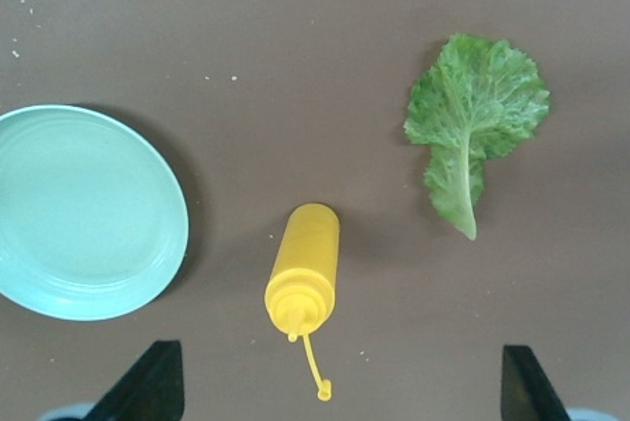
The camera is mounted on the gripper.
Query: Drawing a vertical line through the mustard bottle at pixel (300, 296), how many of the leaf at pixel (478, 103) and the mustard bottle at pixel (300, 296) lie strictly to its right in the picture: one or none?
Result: one
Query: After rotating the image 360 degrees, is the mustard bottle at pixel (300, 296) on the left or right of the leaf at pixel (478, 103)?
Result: left
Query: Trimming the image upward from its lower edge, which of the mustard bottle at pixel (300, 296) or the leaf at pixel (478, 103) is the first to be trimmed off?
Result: the mustard bottle
